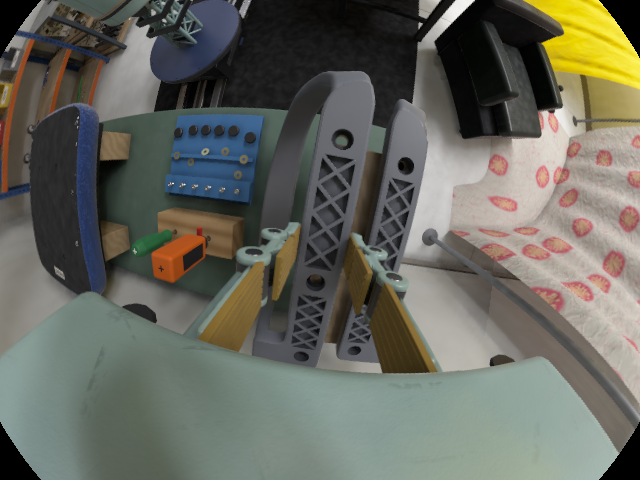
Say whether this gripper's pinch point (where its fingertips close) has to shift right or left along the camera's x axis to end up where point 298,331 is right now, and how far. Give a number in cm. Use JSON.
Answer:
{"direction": "left", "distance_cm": 2.7}

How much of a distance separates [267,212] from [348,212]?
246mm

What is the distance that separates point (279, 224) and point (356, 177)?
0.829 feet

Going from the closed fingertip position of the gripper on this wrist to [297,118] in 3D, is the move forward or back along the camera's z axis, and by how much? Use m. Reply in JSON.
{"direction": "forward", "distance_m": 0.106}

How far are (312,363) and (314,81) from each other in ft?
1.153

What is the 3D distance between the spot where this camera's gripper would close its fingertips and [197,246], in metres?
0.236

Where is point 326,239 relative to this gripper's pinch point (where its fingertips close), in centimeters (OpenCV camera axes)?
(0.4, -1.1, 1.4)

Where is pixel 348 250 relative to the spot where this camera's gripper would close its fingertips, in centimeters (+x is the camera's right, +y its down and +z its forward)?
(2.4, -0.1, 0.3)

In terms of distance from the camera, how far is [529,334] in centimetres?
51.8

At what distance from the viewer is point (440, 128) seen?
0.941 meters

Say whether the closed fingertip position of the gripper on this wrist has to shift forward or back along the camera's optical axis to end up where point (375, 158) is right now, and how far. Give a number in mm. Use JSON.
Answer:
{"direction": "forward", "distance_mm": 33}

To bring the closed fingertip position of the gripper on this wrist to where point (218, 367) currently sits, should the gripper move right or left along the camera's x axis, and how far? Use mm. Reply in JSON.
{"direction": "left", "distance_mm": 16}

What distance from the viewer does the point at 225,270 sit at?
0.501 meters

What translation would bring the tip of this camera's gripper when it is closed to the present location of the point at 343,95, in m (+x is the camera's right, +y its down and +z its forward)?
(0.019, -0.139, -0.031)

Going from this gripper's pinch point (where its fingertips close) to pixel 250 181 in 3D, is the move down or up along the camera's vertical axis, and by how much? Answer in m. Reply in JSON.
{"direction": "up", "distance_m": 0.130}

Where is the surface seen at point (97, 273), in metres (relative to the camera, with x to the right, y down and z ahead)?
(-0.498, 0.075, 0.313)

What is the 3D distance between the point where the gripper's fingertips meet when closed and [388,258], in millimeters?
89

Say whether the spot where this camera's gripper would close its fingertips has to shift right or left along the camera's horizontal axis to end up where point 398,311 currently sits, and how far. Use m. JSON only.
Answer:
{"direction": "right", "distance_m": 0.034}

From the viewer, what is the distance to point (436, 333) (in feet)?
1.774

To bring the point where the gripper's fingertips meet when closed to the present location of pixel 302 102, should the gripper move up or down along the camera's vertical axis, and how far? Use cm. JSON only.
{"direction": "up", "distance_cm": 20.5}
